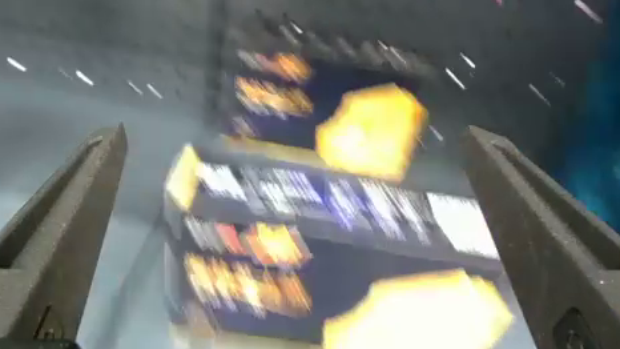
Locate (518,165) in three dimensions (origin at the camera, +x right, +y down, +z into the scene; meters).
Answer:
(0.050, -0.002, 0.109)

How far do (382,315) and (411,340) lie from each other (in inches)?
1.01

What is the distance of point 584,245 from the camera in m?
0.09

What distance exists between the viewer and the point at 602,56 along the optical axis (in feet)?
1.24

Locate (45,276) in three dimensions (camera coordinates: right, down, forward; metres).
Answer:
(-0.046, 0.018, 0.072)

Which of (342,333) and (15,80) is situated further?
(15,80)

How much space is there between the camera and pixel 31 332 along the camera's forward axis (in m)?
0.07

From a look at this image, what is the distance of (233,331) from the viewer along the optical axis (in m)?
0.26

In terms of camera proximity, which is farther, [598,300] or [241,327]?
[241,327]

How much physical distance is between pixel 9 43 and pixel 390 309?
1.466 ft

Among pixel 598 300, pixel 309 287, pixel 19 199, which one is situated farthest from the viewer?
pixel 19 199

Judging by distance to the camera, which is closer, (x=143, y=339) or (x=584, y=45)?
(x=143, y=339)

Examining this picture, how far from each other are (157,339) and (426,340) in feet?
0.52

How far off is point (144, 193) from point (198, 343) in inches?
6.11

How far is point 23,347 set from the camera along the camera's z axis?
59mm

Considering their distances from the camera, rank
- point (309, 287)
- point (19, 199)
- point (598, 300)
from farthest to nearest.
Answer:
point (19, 199)
point (309, 287)
point (598, 300)

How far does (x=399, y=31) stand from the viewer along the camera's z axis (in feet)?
1.26

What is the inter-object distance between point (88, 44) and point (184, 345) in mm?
321

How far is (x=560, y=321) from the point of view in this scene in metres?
0.09

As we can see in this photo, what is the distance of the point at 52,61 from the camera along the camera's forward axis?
0.43 metres

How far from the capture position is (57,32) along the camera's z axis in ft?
1.35

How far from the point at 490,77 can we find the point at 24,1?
452mm

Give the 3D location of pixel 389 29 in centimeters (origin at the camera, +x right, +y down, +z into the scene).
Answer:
(6.9, -12.8, 38.5)
